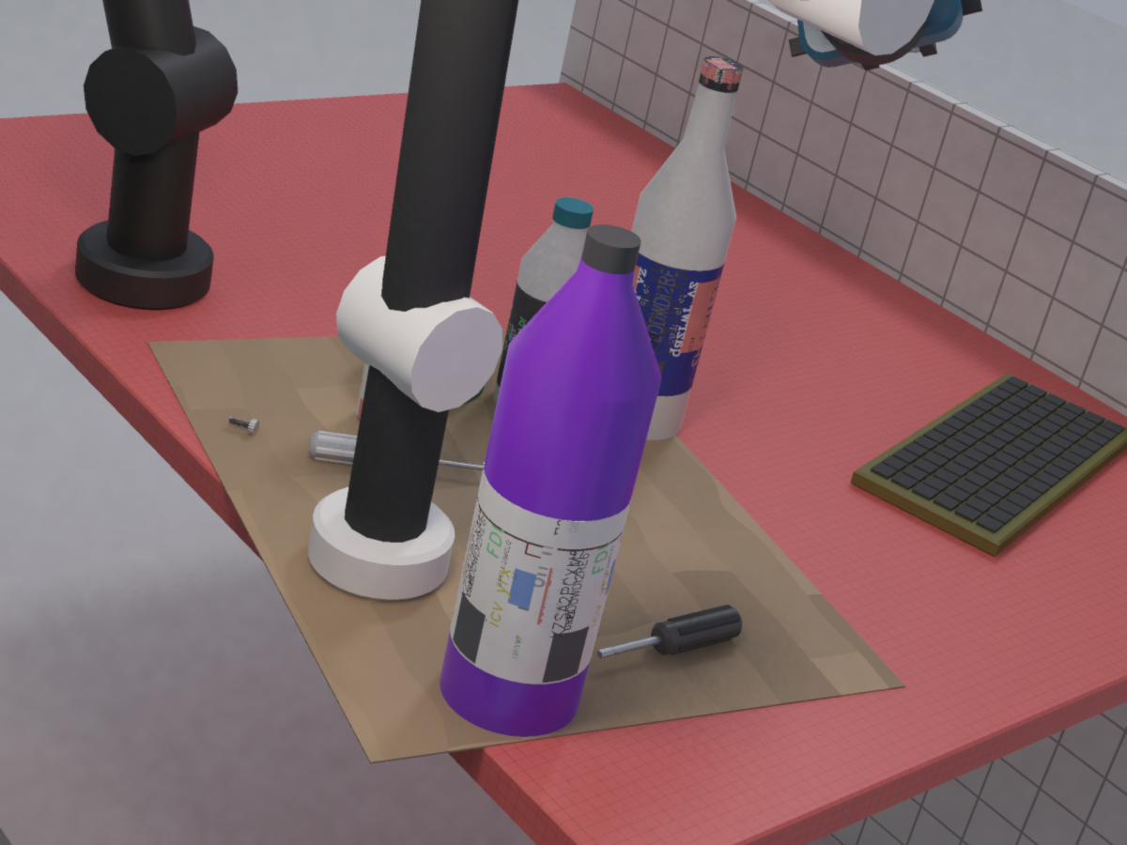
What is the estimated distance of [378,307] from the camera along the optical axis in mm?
1136

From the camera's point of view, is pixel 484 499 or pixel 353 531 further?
pixel 353 531

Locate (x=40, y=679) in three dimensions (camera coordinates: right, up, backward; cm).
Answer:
(-58.2, -28.6, -205.9)

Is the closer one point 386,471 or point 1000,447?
point 386,471

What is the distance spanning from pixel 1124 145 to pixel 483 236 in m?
3.394

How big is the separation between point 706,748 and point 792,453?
41.6cm

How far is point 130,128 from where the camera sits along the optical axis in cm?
143.1

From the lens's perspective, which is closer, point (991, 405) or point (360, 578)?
point (360, 578)

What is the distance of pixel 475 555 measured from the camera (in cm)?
107.6

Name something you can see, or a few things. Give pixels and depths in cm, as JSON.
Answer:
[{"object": "bottle", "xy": [553, 499], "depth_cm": 103.0}]

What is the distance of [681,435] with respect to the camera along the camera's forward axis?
149.3 centimetres

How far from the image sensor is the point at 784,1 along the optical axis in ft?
3.697

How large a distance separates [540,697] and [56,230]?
73.0 cm

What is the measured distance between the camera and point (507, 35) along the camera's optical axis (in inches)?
41.40

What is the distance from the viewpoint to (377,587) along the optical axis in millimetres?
1195

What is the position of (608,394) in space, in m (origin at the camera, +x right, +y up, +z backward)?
(0.024, 0.015, -1.002)

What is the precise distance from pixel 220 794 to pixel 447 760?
263 mm

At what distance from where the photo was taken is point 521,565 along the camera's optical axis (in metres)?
1.053
